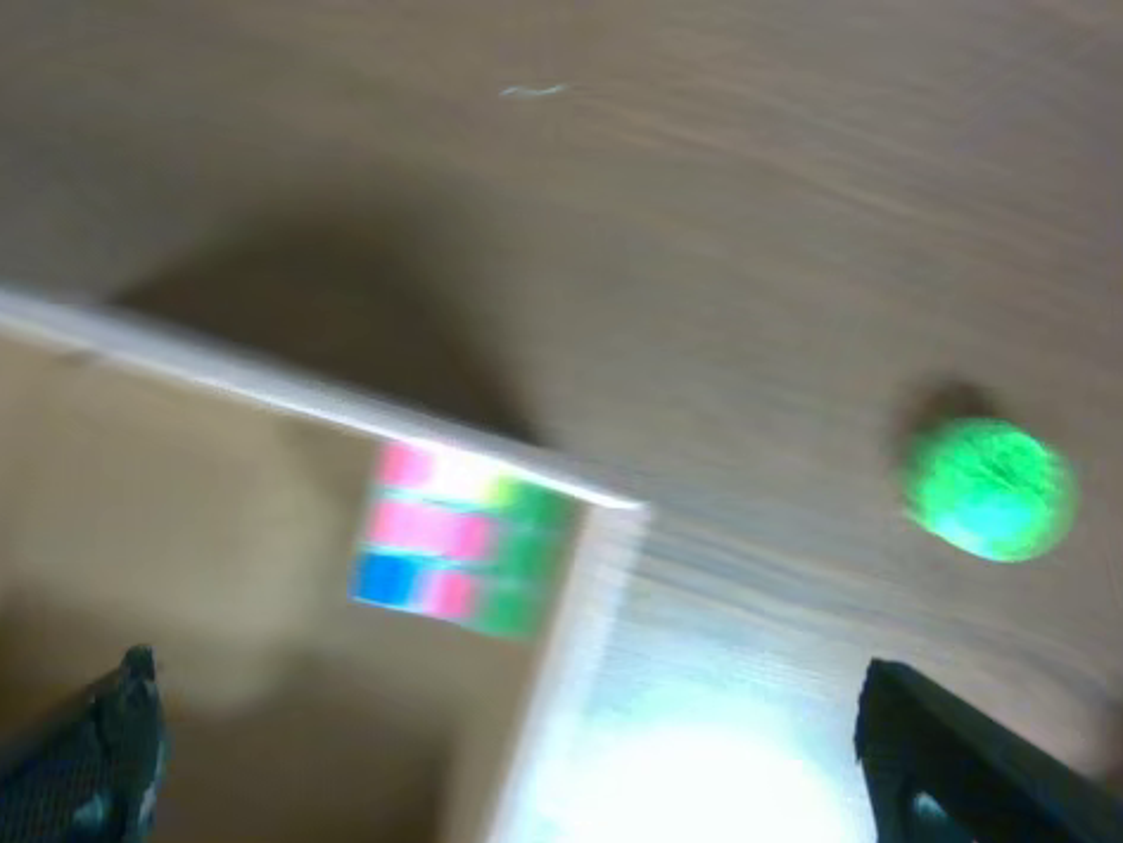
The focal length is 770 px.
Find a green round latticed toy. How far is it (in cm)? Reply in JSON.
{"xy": [991, 497], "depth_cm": 30.7}
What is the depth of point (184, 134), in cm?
28.4
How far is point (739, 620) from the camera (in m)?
0.328
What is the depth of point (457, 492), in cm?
24.9
